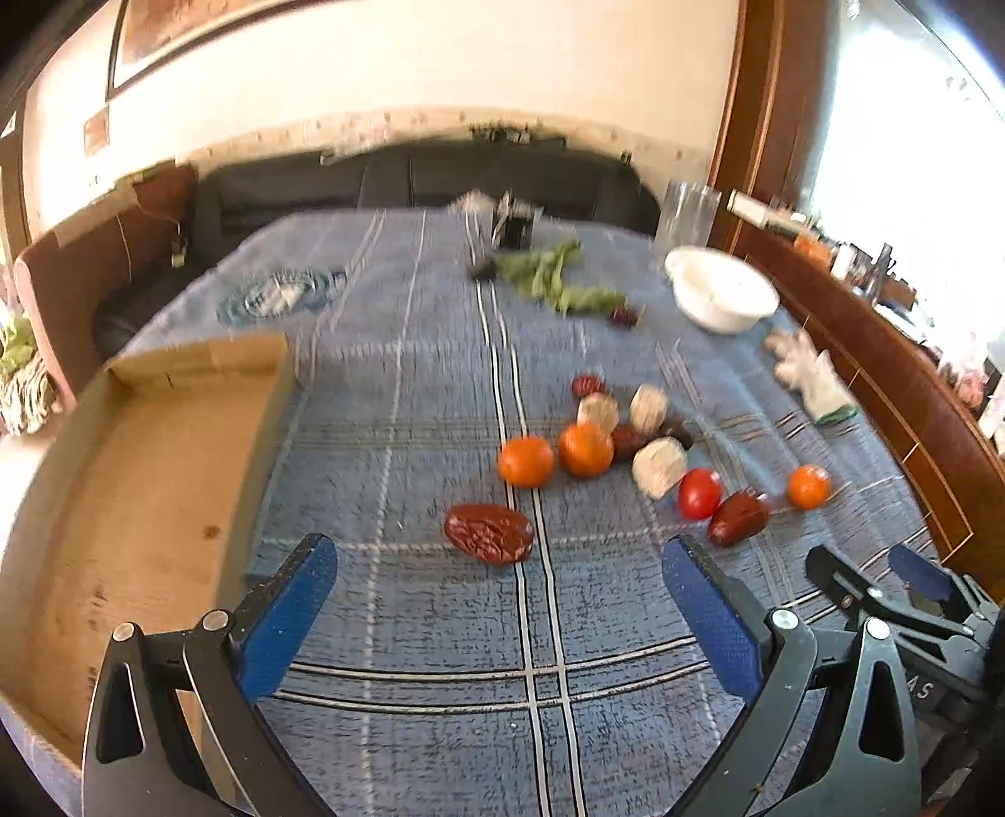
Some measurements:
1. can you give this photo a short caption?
robot gripper over fruit on a table
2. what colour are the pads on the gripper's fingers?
dark blue
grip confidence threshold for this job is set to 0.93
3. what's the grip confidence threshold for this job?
the grip confidence threshold is 0.93.
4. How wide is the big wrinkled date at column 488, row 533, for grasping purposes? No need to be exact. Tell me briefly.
Around 3 cm, I'd say.
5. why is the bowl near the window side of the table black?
it isn't black, the bowl there is white.
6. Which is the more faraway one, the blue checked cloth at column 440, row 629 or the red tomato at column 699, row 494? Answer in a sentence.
The red tomato is further away.
